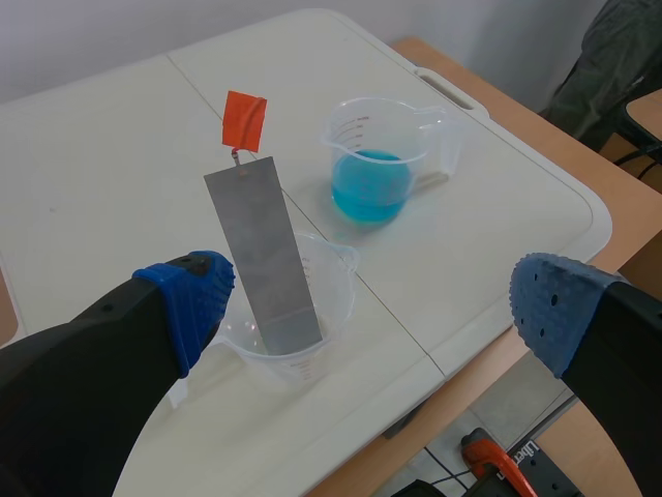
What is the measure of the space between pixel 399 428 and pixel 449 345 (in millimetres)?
223

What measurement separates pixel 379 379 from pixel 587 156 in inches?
27.76

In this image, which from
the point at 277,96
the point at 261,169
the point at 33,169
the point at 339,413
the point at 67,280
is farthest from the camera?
the point at 277,96

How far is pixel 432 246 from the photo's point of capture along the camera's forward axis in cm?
38.2

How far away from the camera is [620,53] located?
39.51 inches

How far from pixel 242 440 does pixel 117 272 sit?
18.4 cm

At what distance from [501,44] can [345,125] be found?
95.8 centimetres

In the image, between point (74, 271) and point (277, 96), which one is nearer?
point (74, 271)

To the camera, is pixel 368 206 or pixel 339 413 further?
pixel 368 206

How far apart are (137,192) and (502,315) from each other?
36.5 centimetres

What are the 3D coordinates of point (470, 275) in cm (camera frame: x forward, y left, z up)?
(36.5, -12.2, -1.7)

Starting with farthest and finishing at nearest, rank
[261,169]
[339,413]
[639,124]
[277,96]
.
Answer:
1. [639,124]
2. [277,96]
3. [339,413]
4. [261,169]

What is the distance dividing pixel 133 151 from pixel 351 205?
0.249 meters

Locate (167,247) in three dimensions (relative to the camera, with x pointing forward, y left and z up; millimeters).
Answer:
(371, 153, 8)

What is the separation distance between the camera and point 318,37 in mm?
579

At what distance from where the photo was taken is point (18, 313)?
0.326 metres

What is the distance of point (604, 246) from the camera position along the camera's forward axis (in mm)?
388

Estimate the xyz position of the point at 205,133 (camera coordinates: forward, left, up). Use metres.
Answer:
(0.459, 0.146, 0.140)

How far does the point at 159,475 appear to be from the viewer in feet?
0.876

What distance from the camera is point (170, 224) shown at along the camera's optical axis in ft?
1.268

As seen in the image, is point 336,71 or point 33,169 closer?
point 33,169

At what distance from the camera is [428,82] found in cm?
56.3

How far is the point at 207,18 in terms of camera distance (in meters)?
0.689
